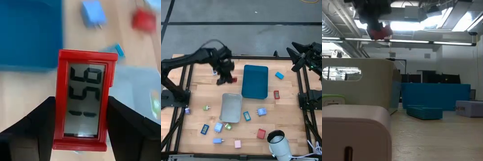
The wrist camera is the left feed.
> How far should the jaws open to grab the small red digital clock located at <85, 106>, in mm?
32 mm
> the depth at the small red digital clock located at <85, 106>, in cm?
9.7 cm
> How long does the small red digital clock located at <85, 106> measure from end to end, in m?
0.061 m
